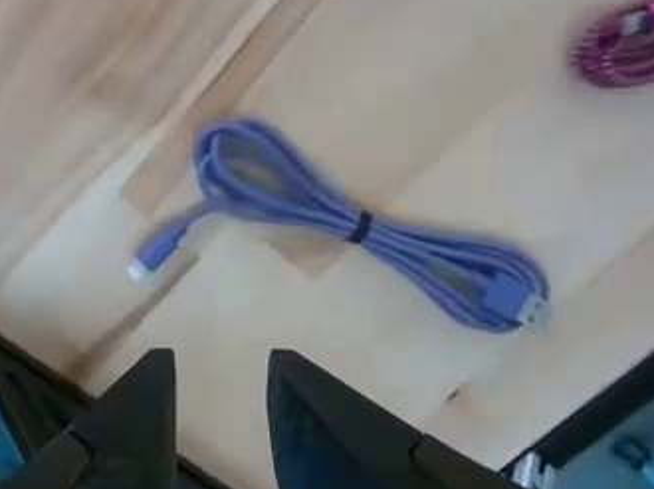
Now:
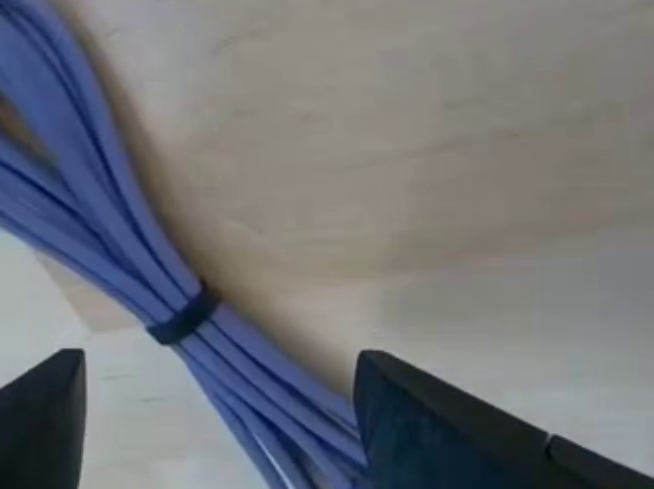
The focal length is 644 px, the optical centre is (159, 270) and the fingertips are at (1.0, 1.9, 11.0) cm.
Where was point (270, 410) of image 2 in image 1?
[413, 253]
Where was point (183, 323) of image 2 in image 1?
[362, 230]
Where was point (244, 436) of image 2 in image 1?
[408, 275]
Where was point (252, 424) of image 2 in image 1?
[409, 265]
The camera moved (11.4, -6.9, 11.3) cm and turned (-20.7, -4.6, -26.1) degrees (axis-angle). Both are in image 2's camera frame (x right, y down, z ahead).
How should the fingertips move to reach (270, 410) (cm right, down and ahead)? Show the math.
Match in image 1: (413, 253)
Lens distortion: small
With the camera's turn undone = (413, 253) rotated by (20.7, 4.6, 26.1) degrees = (521, 152)
Disparity in y = 152 - 410 = -258 px
Pixels from centre = 152 - 270 = -118 px
Depth = (focal length * move down - pixels from centre * move ahead) / disparity = (644 * (-6.9) - (-118) * 11.3) / (-258) = (-4443.6 - (-1333.4)) / (-258) = -3110.2 / (-258) = 12.1 cm
Right of the camera = (x - centre x) * depth / focal length = (270 - 159) * 12.1 / 644 = 2.1 cm
Down from the camera = (y - centre y) * depth / focal length = (410 - 270) * 12.1 / 644 = 2.6 cm
Offset = (right, down, depth) - fingertips = (2.1, 2.6, 12.1) - (1.0, 1.9, 11.0) = (1.1, 0.7, 1.1) cm
Between the fingers? maybe
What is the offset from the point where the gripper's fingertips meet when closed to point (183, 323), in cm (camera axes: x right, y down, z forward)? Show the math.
Match in image 1: (362, 230)
Lens distortion: small
With the camera's turn undone = (362, 230) rotated by (20.7, 4.6, 26.1) degrees = (486, 104)
Disparity in x = 486 - 183 = 303 px
Pixels from centre = 486 - 159 = 327 px
Depth = (focal length * move right - pixels from centre * move ahead) / disparity = (644 * 11.4 - 327 * 11.3) / 303 = (7341.6 - 3695.1) / 303 = 3646.5 / 303 = 12.0 cm
Right of the camera = (x - centre x) * depth / focal length = (183 - 159) * 12.0 / 644 = 0.4 cm
Down from the camera = (y - centre y) * depth / focal length = (323 - 270) * 12.0 / 644 = 1.0 cm
Offset = (right, down, depth) - fingertips = (0.4, 1.0, 12.0) - (1.0, 1.9, 11.0) = (-0.6, -0.9, 1.0) cm
Between the fingers? maybe
